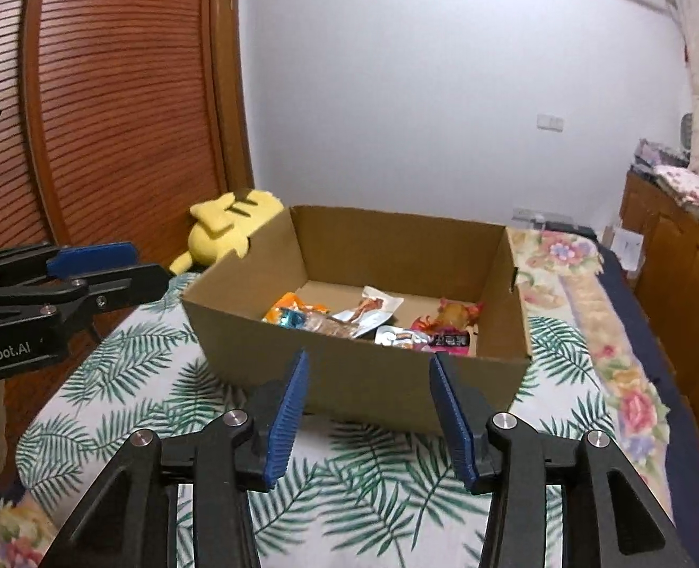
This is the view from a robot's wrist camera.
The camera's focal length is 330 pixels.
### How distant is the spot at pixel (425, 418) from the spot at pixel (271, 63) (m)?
2.231 meters

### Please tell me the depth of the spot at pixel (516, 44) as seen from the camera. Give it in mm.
1284 millimeters

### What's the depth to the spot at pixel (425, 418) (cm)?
26.6 centimeters

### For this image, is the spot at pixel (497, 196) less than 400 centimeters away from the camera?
Yes

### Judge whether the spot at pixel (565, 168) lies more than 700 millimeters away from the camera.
Yes

